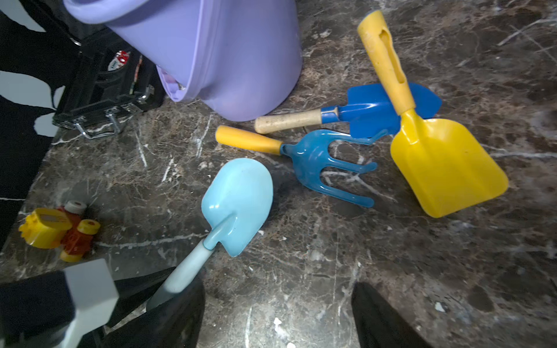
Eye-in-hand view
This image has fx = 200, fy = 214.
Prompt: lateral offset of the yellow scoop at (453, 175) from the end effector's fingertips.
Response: 165 millimeters right.

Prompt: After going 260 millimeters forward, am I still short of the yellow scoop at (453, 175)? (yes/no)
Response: No.

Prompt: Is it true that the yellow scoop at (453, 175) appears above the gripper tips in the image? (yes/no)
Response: Yes.

